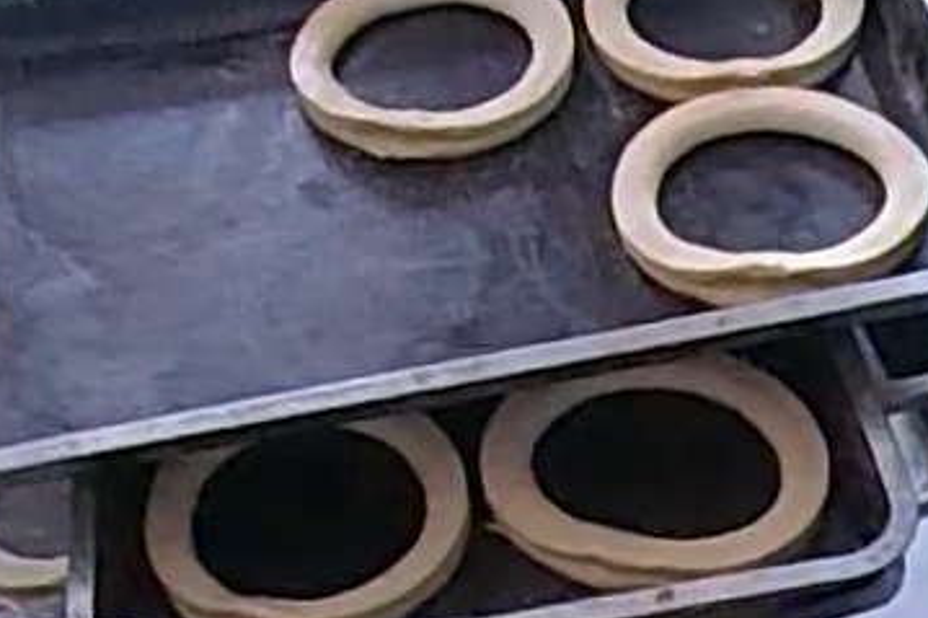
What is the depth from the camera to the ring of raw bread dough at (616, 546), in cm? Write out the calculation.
Edge pixels: (485, 505), (828, 444)
Actual span across the line of sight ≈ 17.9 cm
Span in pixels = √((828 - 485)² + (505 - 444)²) = 348 px
Focal length ≈ 1720 px
Distance = focal length × actual span / span in pixels = 1720 × 17.9 / 348 = 88.5 cm
